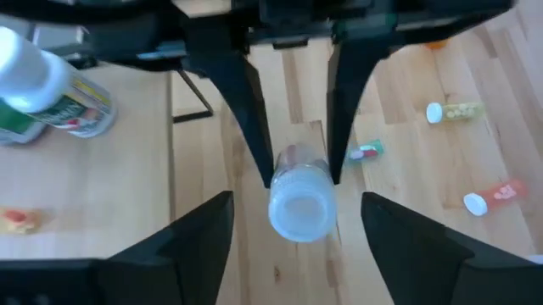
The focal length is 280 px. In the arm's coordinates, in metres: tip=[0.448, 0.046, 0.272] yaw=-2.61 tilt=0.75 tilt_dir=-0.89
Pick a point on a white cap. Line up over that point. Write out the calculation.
White cap: pixel (302, 197)
Going straight down, the gripper lands at: (301, 210)
Offset right in the image ≈ 0.000 m
Offset up in the image ≈ 0.004 m
Image right, in the arm's axes = (cos(yaw), sin(yaw)) = (cos(-2.61), sin(-2.61)) = (-0.862, -0.507)
Image up, in the arm's axes = (-sin(yaw), cos(yaw)) = (0.507, -0.862)
Move = offset right * image right + offset up * image up = 0.000 * (-0.862, -0.507) + 0.004 * (0.507, -0.862) = (0.002, -0.003) m
New position = tip + move = (0.448, 0.046) + (0.002, -0.003) = (0.450, 0.043) m
Length of the move = sqrt(0.002^2 + (-0.003)^2) = 0.004 m
Already lined up (within 0.02 m)? 0.004 < 0.02, so yes
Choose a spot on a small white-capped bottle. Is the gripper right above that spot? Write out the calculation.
Small white-capped bottle: pixel (46, 89)
Going straight down, the gripper lands at: (301, 210)
Offset right in the image ≈ -0.178 m
Offset up in the image ≈ 0.093 m
Image right, in the arm's axes = (cos(yaw), sin(yaw)) = (cos(-2.61), sin(-2.61)) = (-0.862, -0.507)
Image up, in the arm's axes = (-sin(yaw), cos(yaw)) = (0.507, -0.862)
Move = offset right * image right + offset up * image up = -0.178 * (-0.862, -0.507) + 0.093 * (0.507, -0.862) = (0.201, 0.010) m
New position = tip + move = (0.448, 0.046) + (0.201, 0.010) = (0.649, 0.056) m
Length of the move = sqrt(0.201^2 + 0.010^2) = 0.201 m
Lined up (within 0.02 m)? 0.201 >= 0.02, so no
